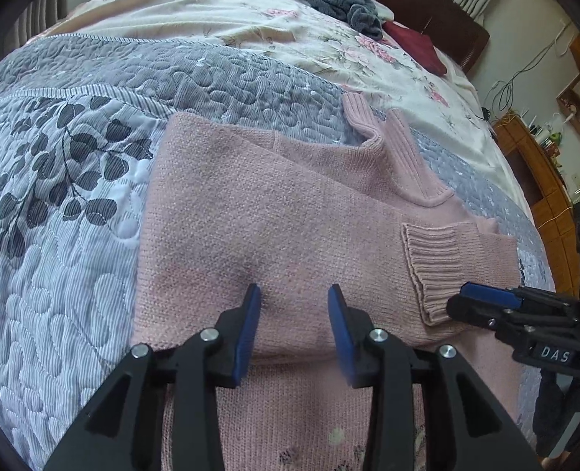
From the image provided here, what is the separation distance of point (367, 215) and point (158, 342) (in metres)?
0.173

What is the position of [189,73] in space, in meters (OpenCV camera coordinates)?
(-0.100, -0.159, 0.175)

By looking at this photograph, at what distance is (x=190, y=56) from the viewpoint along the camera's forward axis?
182 mm

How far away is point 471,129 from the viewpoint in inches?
20.78

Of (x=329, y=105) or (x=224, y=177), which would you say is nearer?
(x=224, y=177)

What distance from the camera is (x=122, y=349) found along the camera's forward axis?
0.087m

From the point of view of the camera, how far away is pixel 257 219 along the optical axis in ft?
0.456

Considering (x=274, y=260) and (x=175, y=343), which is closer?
(x=175, y=343)

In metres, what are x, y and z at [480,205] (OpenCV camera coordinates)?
(0.345, -0.054, 0.320)

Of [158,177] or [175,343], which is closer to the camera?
[175,343]

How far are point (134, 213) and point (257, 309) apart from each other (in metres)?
0.097

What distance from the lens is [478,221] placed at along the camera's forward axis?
0.277 metres

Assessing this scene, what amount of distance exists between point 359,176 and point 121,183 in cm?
20.0

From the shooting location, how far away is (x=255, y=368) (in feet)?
0.361

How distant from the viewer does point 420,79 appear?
0.520m

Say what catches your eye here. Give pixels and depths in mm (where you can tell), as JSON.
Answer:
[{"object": "cream floral blanket", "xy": [293, 29]}, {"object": "pink knit turtleneck sweater", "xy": [277, 221], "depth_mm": 145}, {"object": "dark red cloth", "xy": [415, 45]}, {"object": "wooden cabinet", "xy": [538, 167]}, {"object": "quilted grey-blue bedspread", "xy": [63, 221]}]

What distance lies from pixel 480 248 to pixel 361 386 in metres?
0.237

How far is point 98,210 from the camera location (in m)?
0.111
